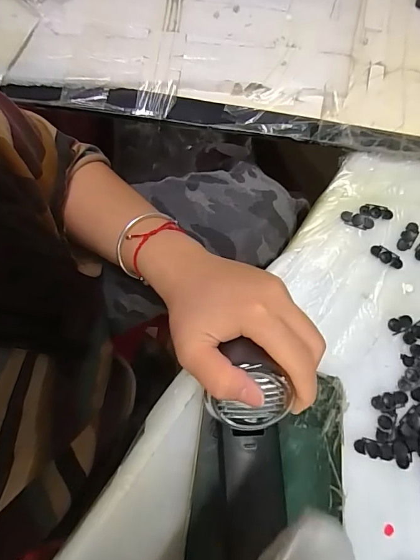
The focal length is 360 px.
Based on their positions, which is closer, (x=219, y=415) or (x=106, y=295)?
(x=219, y=415)

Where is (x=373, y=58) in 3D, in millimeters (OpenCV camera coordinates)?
(167, -229, 354)

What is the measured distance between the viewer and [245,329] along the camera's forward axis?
8.52 inches

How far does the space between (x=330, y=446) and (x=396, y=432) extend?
0.063 m

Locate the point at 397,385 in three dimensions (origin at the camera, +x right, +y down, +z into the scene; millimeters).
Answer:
(154, 84, 317)

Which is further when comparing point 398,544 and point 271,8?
point 271,8

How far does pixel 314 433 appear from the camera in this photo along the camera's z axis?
0.951ft

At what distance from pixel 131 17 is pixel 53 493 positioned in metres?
0.498

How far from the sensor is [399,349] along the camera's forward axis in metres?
0.323

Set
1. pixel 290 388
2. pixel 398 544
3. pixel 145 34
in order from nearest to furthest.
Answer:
pixel 290 388
pixel 398 544
pixel 145 34

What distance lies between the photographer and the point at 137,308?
41.6 centimetres

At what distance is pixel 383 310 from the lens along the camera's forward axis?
328 mm

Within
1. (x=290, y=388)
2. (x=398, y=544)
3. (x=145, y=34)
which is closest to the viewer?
(x=290, y=388)

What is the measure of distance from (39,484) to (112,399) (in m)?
0.126

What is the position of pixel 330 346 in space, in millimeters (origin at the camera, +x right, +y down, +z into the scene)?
(100, 54, 317)

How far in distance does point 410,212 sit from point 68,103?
0.346 metres

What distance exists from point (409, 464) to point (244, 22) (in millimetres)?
425

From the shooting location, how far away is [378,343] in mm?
322

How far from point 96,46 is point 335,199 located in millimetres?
285

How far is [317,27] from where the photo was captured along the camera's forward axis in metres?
0.348

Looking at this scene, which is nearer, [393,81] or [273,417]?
[273,417]

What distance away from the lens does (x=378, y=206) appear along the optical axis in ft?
1.110

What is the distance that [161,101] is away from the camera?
338 millimetres
